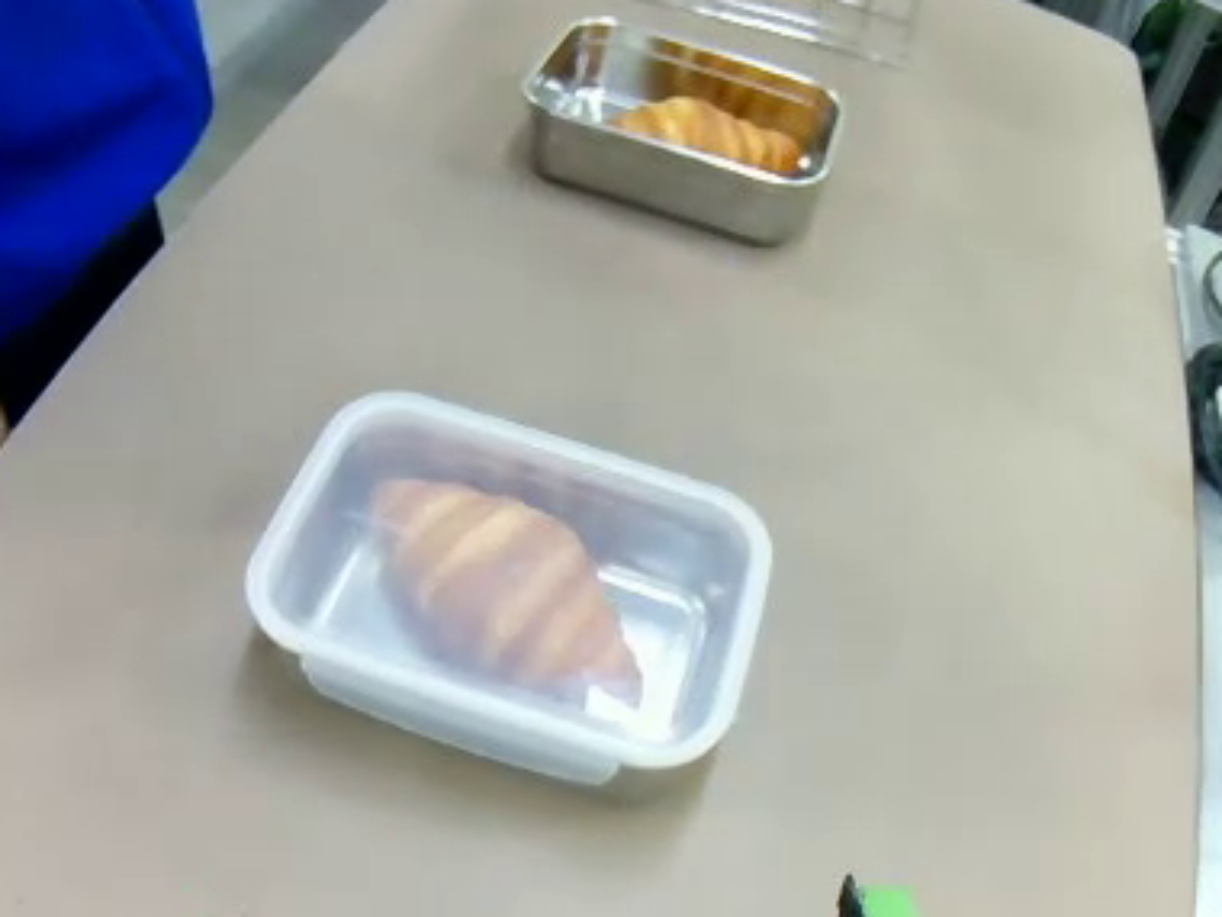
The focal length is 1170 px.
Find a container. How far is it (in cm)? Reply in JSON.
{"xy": [676, 551], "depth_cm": 50.4}
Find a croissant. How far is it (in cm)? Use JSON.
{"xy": [493, 574], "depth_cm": 47.2}
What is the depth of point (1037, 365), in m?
0.64
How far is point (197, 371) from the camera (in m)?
0.57
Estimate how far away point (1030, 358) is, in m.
0.64
